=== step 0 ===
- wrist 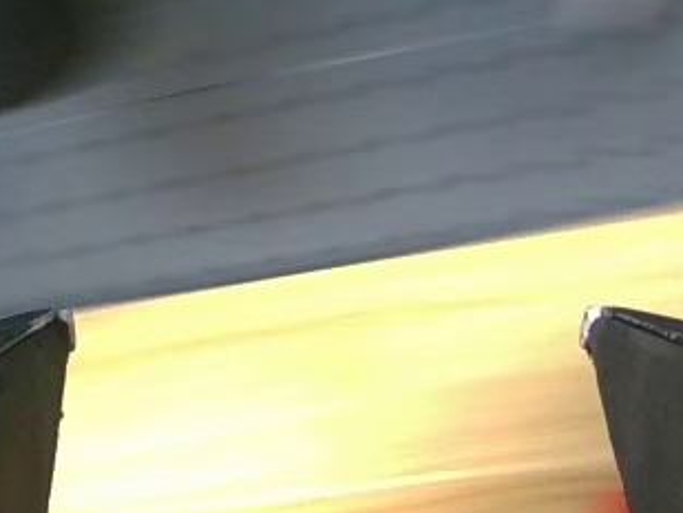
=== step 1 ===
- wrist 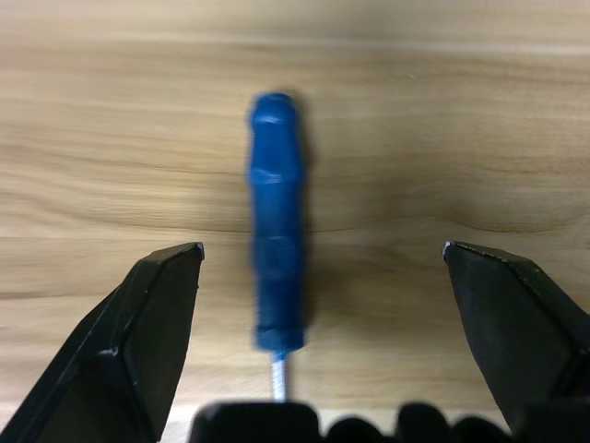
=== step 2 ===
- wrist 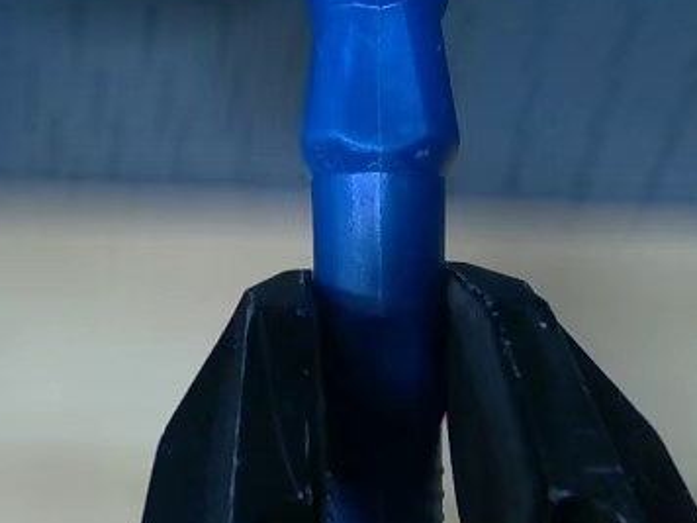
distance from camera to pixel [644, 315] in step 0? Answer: 0.103 m or so.
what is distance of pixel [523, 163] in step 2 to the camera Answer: Around 0.284 m.
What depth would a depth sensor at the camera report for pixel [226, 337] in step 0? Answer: 0.343 m.
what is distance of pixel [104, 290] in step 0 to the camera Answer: Roughly 0.361 m from the viewpoint.
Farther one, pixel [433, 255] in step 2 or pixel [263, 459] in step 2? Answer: Pixel [433, 255] in step 2 is more distant.
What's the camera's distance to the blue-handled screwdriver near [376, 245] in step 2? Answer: Close to 0.092 m.
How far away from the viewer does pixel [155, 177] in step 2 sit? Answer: Depth: 0.317 m.
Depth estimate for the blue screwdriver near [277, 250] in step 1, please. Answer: Approximately 0.125 m.
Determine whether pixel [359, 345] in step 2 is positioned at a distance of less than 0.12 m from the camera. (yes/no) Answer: yes
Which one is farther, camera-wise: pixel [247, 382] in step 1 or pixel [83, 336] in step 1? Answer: Pixel [247, 382] in step 1 sits farther back.
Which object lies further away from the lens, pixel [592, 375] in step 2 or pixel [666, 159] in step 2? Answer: I'd go with pixel [666, 159] in step 2.
